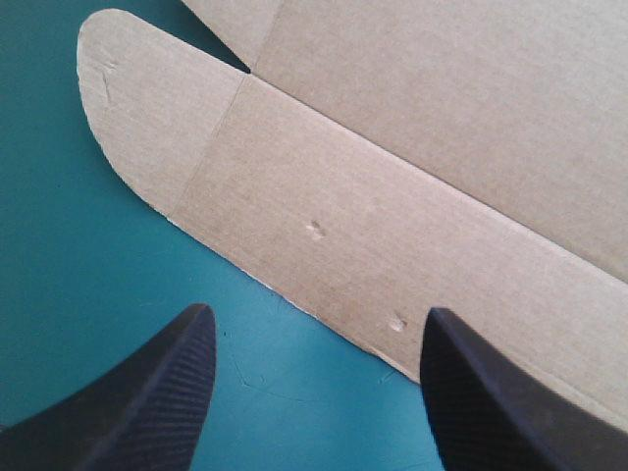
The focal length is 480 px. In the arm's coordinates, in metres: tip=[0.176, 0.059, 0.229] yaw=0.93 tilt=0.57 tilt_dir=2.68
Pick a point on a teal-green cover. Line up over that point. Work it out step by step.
Teal-green cover: pixel (79, 276)
Spot straight below the gripper: (342, 323)
Offset right in the picture ≈ -0.157 m
Offset up in the picture ≈ 0.023 m
Picture right, in the arm's axes = (cos(yaw), sin(yaw)) = (cos(0.93), sin(0.93)) = (0.598, 0.802)
Picture up, in the arm's axes = (-sin(yaw), cos(yaw)) = (-0.802, 0.598)
Move = offset right × picture right + offset up × picture up = -0.157 × (0.598, 0.802) + 0.023 × (-0.802, 0.598) = (-0.112, -0.112) m
Goal = tip + move = (0.176, 0.059) + (-0.112, -0.112) = (0.064, -0.053) m
Length of the move = √((-0.112)² + (-0.112)²) = 0.158 m
Lined up before the move (within 0.02 m)? 0.158 ≥ 0.02, so no
